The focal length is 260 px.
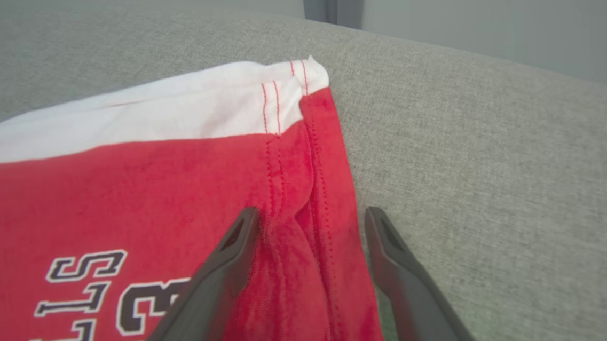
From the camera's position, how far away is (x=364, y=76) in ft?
0.441

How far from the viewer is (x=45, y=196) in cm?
10.3

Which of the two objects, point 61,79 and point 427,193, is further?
point 61,79

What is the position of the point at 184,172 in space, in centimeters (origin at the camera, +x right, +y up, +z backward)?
(-4.9, -0.1, -10.8)

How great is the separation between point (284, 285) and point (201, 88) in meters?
0.101

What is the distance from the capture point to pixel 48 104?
0.141 meters

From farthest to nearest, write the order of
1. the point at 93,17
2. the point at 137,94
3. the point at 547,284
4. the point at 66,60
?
1. the point at 93,17
2. the point at 66,60
3. the point at 137,94
4. the point at 547,284

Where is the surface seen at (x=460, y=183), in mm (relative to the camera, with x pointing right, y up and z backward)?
(61, -5, -101)

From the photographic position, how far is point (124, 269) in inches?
3.42

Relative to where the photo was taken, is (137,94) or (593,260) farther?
(137,94)

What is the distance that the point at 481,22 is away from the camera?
369 mm

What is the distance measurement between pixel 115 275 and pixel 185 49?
0.410ft

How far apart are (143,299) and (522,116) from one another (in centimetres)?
16.8

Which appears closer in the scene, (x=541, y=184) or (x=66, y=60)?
(x=541, y=184)

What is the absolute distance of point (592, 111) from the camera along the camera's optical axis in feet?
0.380

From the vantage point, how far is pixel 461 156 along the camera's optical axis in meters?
0.107

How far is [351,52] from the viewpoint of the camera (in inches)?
5.71

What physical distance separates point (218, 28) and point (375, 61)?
96mm

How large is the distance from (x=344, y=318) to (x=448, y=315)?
1.26 inches

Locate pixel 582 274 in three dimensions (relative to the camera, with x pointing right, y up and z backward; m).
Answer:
(0.095, -0.035, -0.082)

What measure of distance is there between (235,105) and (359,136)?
0.191 ft

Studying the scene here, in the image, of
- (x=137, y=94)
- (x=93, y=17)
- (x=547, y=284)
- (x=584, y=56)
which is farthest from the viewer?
(x=584, y=56)

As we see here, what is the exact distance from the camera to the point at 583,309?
3.02 inches
